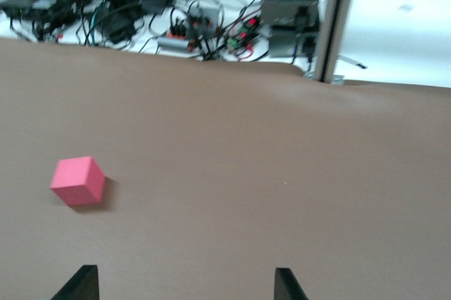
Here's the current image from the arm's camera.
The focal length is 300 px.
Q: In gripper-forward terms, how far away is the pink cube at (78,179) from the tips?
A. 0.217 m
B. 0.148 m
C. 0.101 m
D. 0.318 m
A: D
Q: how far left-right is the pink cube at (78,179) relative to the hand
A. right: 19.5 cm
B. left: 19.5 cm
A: B
